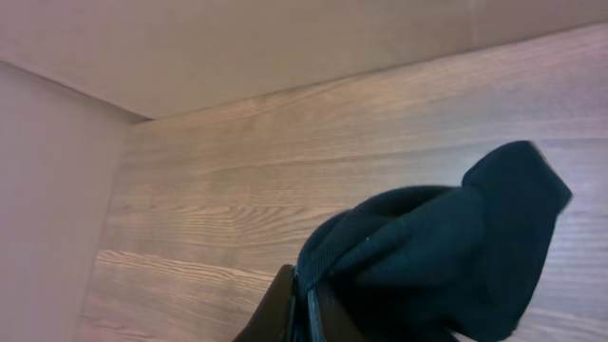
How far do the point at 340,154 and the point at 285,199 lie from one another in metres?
0.137

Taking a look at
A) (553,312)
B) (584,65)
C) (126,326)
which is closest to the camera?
(553,312)

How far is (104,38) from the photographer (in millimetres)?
544

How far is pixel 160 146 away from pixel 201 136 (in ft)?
0.532

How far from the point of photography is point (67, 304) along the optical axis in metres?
0.799

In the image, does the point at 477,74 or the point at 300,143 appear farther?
the point at 300,143

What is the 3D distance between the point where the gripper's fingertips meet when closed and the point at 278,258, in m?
0.486

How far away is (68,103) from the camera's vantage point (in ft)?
2.656

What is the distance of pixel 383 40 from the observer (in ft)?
1.621

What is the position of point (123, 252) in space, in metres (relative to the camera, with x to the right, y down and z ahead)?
(-0.466, 0.217, 0.800)

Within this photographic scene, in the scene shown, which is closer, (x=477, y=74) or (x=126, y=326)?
(x=477, y=74)

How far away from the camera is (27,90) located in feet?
2.398

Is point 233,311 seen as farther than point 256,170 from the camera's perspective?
No

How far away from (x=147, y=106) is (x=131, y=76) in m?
0.151

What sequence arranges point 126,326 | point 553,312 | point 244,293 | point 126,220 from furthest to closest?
point 126,220 > point 126,326 > point 244,293 > point 553,312

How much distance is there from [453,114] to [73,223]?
3.072 feet

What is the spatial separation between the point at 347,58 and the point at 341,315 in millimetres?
540

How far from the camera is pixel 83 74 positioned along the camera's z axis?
678 millimetres

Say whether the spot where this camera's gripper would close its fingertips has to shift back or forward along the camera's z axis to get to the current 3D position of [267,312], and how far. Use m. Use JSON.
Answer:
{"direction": "back", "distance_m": 0.031}

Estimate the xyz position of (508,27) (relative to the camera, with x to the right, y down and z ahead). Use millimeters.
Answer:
(300, -206, 441)

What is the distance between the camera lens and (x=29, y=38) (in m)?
0.567

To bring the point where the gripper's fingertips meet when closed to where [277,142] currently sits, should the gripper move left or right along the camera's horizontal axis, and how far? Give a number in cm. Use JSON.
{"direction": "left", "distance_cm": 4.8}

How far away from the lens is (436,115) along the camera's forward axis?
0.491 m

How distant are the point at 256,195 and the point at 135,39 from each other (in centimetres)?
36.0

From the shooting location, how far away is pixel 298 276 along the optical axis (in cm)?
8.3

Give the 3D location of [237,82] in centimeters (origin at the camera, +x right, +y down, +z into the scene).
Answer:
(-13.4, -18.5, 65.3)

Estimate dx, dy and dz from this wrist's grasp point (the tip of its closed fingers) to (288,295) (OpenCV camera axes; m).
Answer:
(-0.003, -0.005, -0.023)
